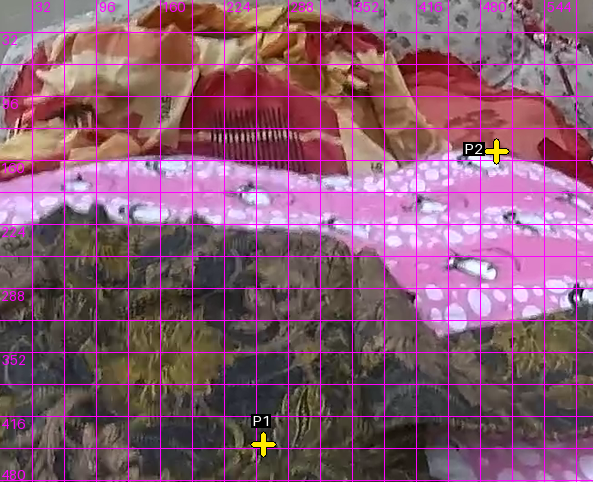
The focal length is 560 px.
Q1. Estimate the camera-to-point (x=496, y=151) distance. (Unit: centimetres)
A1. About 92.0 cm.

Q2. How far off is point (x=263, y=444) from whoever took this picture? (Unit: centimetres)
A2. 31.4 cm, roughly.

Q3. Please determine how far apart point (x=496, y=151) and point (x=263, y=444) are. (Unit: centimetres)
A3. Just about 76.3 cm.

